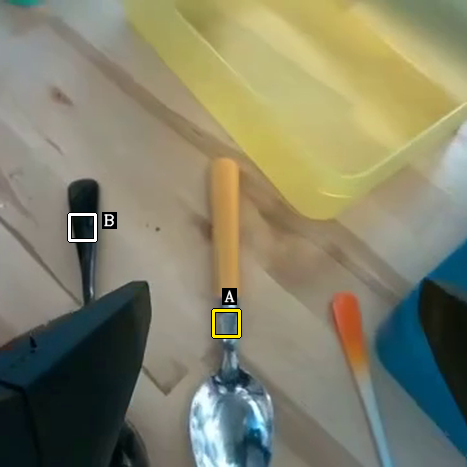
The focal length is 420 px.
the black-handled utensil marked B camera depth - 0.250 m
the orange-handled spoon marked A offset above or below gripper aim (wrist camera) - down by 0.073 m
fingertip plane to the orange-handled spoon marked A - 0.104 m
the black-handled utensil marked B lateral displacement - left by 0.114 m
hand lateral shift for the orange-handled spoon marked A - left by 0.027 m
